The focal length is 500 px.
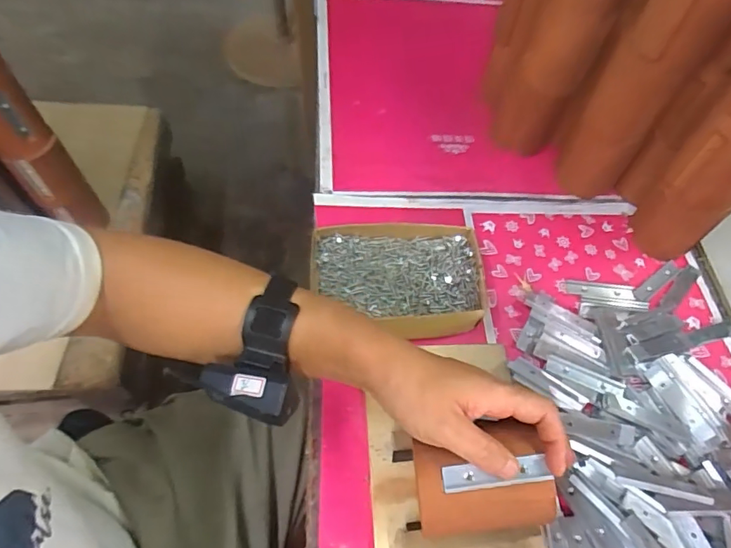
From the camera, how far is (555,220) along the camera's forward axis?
1.995 ft

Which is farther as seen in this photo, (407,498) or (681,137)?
(681,137)

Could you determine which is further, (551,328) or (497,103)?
(497,103)

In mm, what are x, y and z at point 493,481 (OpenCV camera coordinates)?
(94, 151, 359)

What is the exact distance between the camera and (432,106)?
686mm

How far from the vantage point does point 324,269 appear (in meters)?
0.495

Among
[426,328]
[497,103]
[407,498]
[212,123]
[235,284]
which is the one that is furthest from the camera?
[212,123]

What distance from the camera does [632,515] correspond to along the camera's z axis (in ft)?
1.332

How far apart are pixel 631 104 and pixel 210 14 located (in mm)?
1625

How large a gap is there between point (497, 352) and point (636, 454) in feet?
0.503

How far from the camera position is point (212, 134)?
1579 mm

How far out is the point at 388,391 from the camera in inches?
14.03

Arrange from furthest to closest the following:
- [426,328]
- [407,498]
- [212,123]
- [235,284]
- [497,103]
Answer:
1. [212,123]
2. [497,103]
3. [426,328]
4. [407,498]
5. [235,284]

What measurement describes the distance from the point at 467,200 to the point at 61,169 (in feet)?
1.890

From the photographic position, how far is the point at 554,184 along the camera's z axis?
63.2 centimetres

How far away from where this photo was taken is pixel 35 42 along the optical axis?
5.221ft

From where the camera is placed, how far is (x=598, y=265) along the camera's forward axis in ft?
1.885

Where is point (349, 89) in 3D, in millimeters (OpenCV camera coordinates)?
(-22, -257, 698)

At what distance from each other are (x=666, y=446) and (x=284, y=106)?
143.7 cm

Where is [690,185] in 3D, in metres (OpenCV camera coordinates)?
(0.336, -0.091, 0.495)

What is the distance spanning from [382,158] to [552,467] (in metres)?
0.432

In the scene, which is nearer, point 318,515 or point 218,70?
point 318,515

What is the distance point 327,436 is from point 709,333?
42.6 cm
